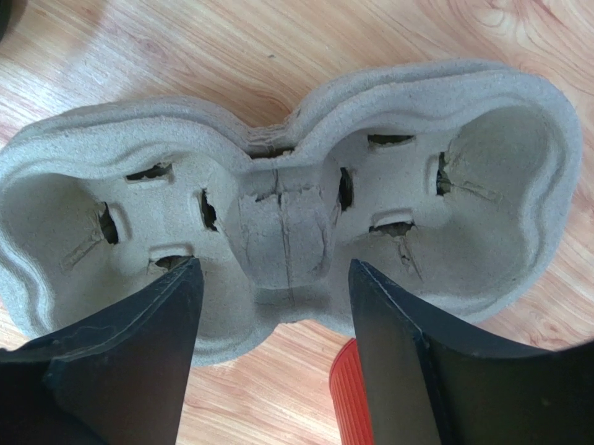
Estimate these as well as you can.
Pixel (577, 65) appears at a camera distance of 0.204 m.
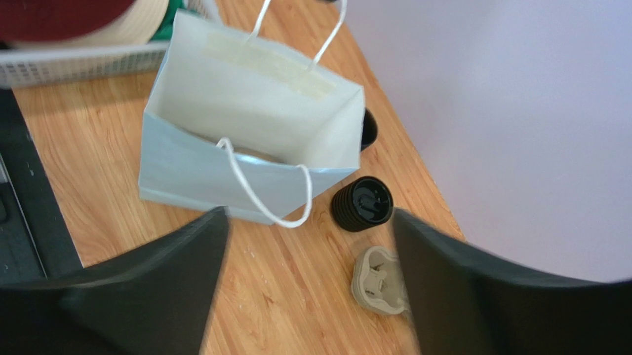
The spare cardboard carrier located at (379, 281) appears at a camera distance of 0.586 m.
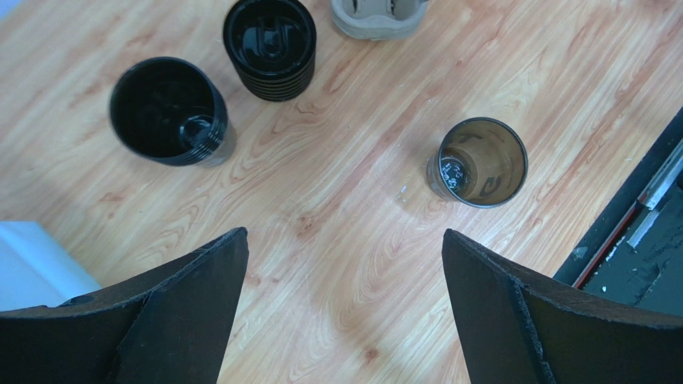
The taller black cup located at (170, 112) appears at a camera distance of 0.341 m.
